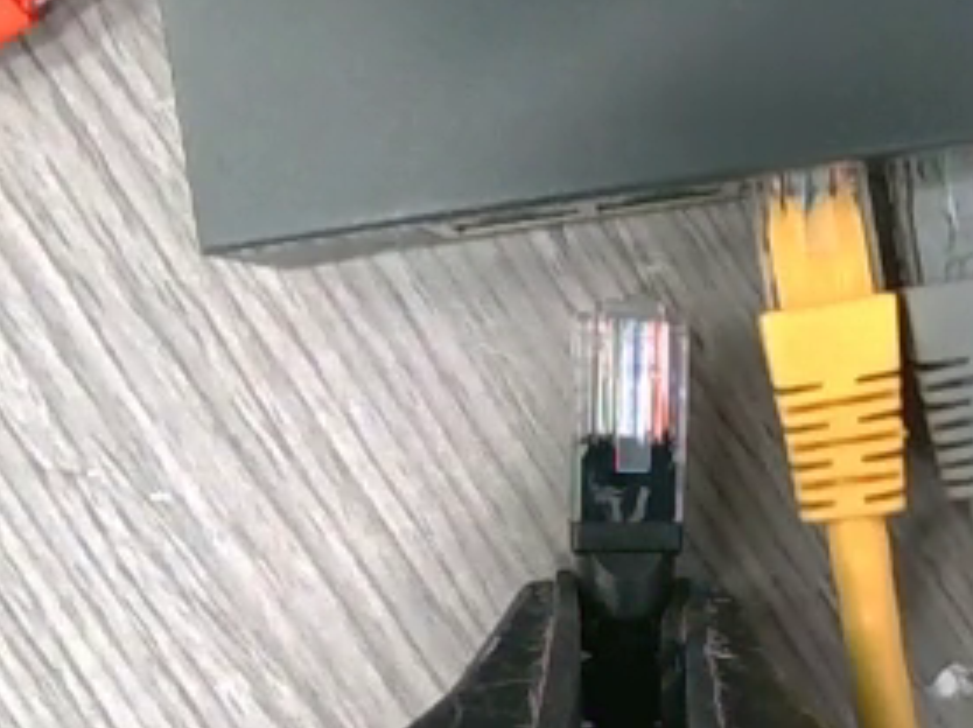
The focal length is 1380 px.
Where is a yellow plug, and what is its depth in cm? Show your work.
Location: (838, 330)
Edge pixels: (795, 490), (903, 481)
Apparent span = sqrt((903 - 795)^2 + (490 - 481)^2) = 108 px
True span: about 1.1 cm
Distance from the camera = focal length * true span / apparent span = 1380 * 1.1 / 108 = 14.1 cm
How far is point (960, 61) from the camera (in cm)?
12.3
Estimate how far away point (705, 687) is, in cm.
11.2
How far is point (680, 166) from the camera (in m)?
0.12
